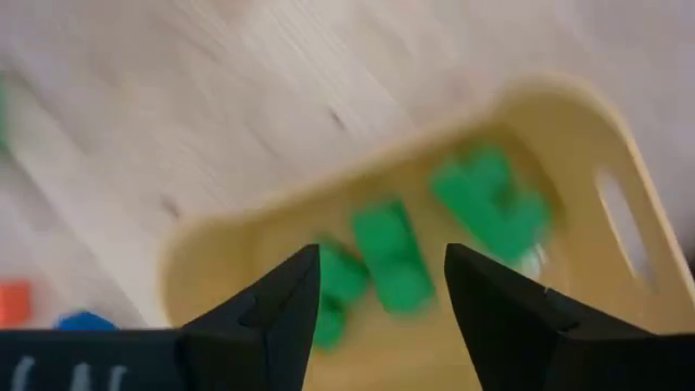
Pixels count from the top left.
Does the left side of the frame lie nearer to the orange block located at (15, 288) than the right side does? Yes
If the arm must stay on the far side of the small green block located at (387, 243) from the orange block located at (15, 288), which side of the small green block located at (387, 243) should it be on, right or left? Right
